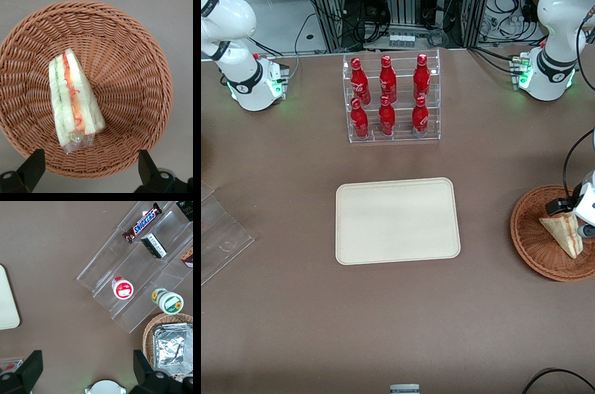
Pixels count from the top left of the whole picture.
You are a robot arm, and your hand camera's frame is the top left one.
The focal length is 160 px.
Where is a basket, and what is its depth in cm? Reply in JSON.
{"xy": [136, 82], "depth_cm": 29.0}
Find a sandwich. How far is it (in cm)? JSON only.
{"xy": [75, 99], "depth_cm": 20.9}
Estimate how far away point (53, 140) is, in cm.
32.0
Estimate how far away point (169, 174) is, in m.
0.104
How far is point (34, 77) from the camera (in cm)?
28.9
